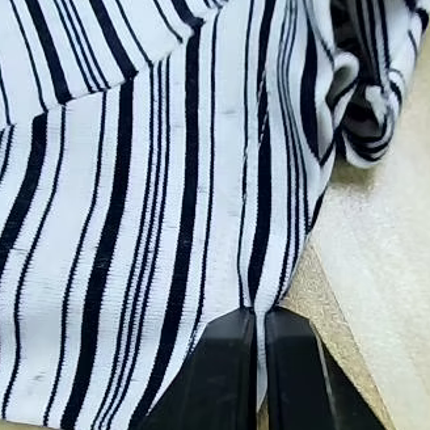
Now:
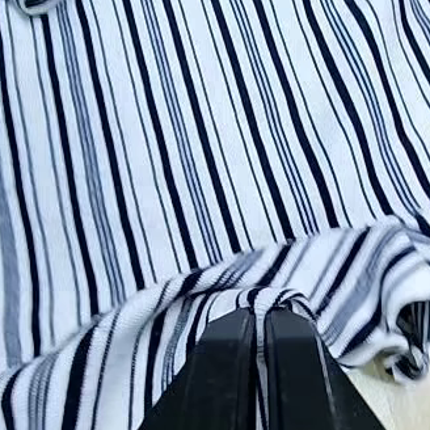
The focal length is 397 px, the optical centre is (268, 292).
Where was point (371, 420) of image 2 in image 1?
on the gripper
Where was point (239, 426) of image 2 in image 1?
on the gripper
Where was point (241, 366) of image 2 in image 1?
on the gripper
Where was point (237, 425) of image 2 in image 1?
on the gripper
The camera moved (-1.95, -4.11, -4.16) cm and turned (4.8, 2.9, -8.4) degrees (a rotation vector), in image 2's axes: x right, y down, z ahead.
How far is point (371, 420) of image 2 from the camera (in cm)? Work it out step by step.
In image 1: it moves with the camera, so can't triangulate
Depth by eye ≈ 6.2 cm
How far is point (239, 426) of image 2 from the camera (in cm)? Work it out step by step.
In image 1: it moves with the camera, so can't triangulate
Depth by eye ≈ 6.0 cm
